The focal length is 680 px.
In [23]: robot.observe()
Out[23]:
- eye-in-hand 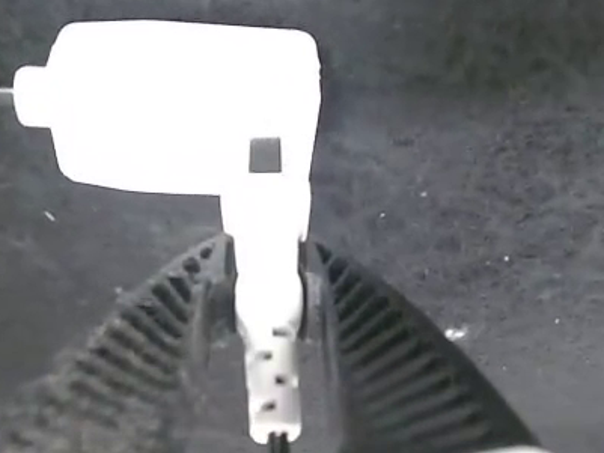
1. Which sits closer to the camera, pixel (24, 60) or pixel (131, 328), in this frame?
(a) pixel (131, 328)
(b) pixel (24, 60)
a
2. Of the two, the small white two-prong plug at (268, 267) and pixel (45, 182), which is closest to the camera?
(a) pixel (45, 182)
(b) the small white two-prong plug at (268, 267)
b
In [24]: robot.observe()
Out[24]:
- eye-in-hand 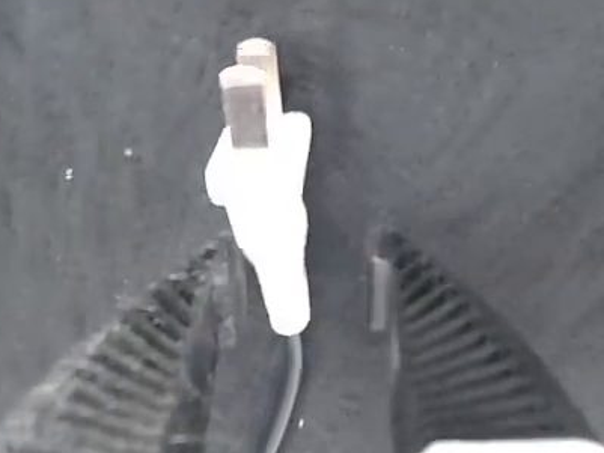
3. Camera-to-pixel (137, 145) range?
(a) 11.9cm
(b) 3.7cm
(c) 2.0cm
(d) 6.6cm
a
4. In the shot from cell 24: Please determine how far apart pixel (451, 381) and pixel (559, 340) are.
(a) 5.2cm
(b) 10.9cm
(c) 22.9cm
a
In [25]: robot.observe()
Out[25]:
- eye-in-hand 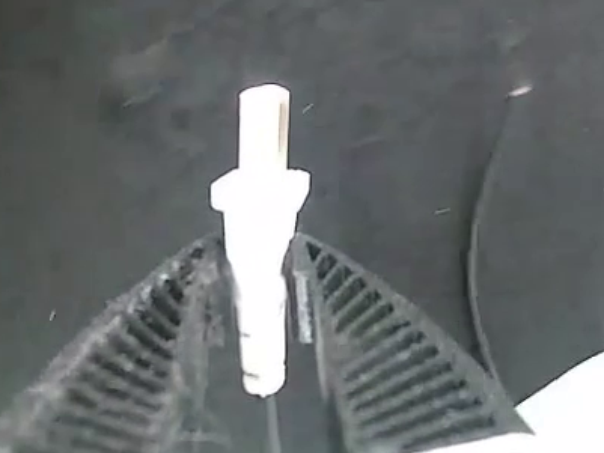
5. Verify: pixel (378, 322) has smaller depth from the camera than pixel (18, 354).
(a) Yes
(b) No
a
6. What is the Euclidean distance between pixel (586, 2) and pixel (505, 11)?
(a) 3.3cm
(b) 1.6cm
a
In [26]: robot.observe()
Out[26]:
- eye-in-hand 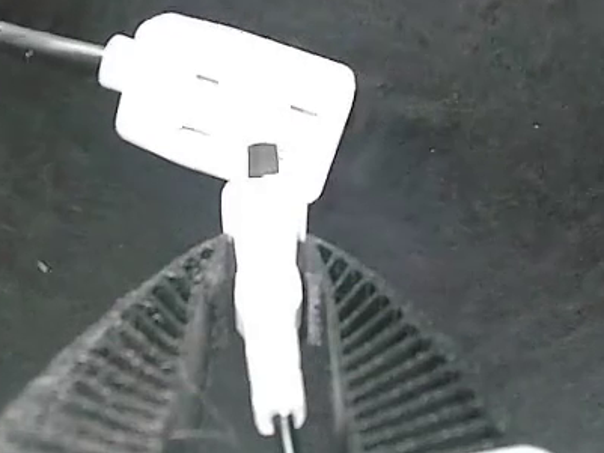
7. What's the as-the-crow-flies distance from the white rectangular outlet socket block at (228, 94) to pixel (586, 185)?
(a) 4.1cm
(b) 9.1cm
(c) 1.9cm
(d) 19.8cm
b
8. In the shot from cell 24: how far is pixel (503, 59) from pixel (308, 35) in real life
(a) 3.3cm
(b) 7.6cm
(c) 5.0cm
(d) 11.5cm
a
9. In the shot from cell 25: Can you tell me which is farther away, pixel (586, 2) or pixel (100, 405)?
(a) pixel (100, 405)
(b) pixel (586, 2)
b
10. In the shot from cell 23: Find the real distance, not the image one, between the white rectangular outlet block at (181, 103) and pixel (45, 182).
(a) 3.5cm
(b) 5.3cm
b
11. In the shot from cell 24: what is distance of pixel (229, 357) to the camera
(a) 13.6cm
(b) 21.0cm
a
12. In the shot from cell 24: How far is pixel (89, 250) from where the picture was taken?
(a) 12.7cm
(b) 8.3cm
a
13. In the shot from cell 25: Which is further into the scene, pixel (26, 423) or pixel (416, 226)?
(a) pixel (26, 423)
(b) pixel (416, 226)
b
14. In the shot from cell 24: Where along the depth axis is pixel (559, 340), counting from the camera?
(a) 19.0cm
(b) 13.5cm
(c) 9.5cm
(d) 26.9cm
b
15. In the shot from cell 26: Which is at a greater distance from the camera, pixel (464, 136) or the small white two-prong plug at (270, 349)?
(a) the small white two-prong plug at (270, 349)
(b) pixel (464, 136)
b
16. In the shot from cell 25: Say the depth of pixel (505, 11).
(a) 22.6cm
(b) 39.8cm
a
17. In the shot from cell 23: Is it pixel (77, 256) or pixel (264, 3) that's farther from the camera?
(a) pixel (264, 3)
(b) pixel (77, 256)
b
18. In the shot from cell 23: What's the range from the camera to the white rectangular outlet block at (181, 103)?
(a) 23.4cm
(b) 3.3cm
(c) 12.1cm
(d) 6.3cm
c
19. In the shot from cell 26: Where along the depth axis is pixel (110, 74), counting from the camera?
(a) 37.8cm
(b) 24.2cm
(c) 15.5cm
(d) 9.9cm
c
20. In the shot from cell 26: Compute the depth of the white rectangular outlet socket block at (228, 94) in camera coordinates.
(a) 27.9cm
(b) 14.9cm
b
